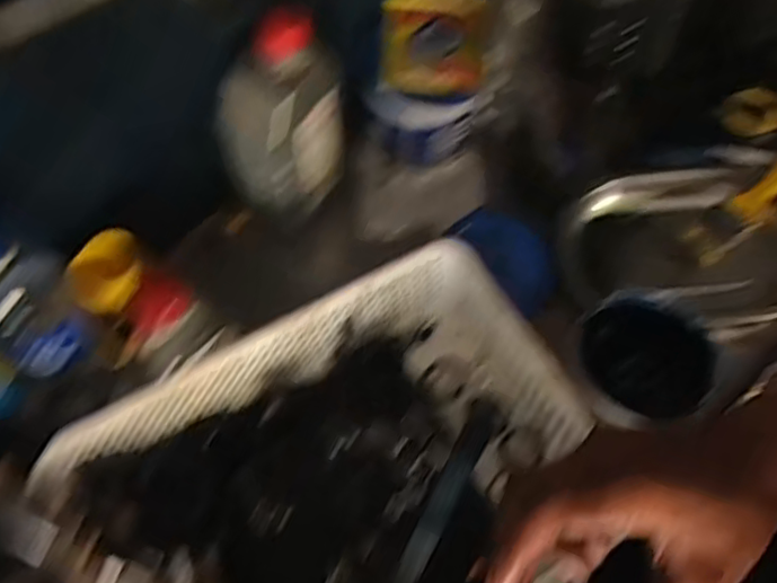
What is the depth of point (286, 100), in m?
0.519
